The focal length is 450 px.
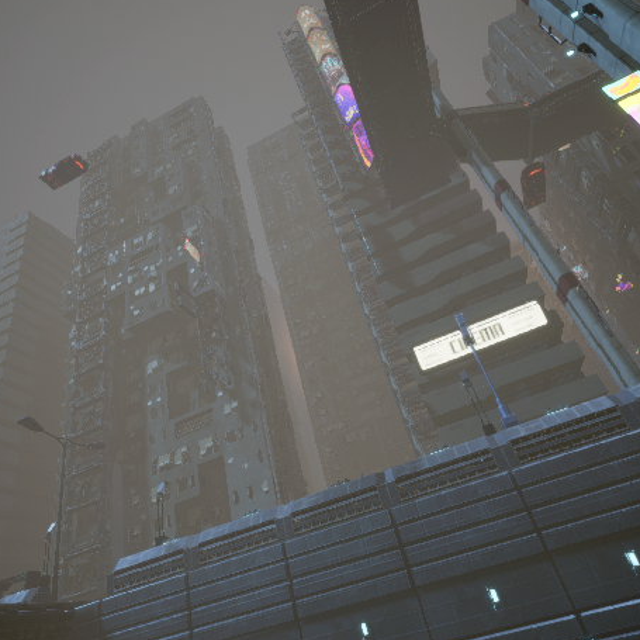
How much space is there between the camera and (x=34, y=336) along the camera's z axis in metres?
69.8

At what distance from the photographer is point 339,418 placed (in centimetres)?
6752

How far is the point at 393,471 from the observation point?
23643 mm

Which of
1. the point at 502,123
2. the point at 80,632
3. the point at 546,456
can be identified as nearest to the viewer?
the point at 546,456

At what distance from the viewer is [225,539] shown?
81.0 ft

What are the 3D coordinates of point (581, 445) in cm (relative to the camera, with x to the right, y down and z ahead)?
(1231, 599, 2133)

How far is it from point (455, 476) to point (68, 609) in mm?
23407

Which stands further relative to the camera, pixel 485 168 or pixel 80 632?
pixel 485 168

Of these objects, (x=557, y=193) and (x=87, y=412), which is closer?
(x=87, y=412)

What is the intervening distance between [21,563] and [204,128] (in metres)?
66.8

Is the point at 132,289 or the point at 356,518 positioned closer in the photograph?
the point at 356,518

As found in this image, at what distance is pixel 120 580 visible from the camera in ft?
84.1

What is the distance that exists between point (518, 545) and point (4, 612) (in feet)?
83.4

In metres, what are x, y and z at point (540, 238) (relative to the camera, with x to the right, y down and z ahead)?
(14.04, -5.08, 29.73)

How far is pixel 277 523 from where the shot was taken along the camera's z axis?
78.5 ft

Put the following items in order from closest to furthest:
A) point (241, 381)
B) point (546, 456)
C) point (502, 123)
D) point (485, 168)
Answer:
1. point (546, 456)
2. point (485, 168)
3. point (502, 123)
4. point (241, 381)

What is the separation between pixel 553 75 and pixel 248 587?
53.3 m

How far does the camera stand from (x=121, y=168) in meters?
75.7

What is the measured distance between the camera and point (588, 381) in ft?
107

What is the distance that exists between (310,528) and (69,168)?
37.8m

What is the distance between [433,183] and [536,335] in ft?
57.8

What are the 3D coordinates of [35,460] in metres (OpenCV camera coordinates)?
(-39.86, 19.80, 60.35)

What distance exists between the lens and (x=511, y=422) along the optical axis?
76.5 feet
